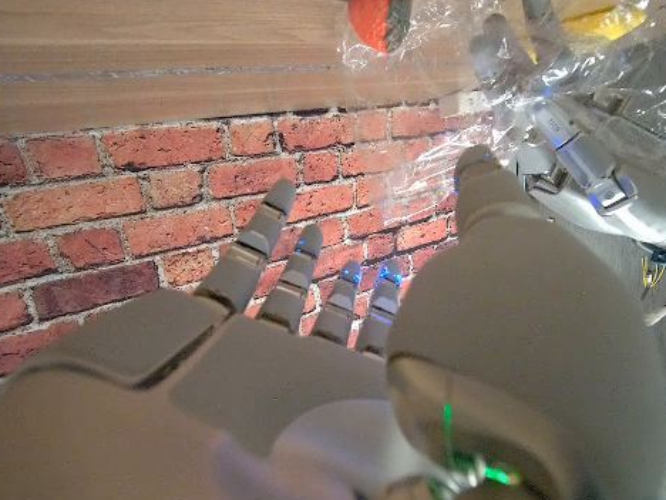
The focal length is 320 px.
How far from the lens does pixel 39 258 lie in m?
0.541

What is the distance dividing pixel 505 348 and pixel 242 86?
0.478 meters

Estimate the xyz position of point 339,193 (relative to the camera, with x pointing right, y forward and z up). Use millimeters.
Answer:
(17, 752, 123)

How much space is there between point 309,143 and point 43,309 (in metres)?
0.549

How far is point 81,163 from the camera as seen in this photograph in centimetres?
54.4

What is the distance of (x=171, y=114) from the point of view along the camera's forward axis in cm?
53.3

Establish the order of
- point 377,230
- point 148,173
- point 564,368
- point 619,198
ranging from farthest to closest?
point 377,230 > point 148,173 > point 619,198 > point 564,368

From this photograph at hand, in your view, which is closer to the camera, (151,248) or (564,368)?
(564,368)

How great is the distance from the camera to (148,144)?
58.0 cm

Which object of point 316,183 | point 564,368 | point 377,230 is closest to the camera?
point 564,368

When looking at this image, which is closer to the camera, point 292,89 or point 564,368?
point 564,368

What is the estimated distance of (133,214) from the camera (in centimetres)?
58.5

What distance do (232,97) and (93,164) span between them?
26.2cm

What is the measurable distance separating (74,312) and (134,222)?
17.2cm

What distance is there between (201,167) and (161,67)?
0.972 feet

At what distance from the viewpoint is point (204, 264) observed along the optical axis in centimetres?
64.7

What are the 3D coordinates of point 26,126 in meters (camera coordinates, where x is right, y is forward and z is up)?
(-0.417, 0.464, 0.155)

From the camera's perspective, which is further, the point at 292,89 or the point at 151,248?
the point at 151,248

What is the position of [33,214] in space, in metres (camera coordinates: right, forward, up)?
(-0.469, 0.529, 0.050)

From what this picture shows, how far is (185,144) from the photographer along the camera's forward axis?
1.978ft

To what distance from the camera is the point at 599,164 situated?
183 millimetres

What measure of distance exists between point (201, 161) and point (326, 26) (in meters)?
0.402

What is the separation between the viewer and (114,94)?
0.396 metres
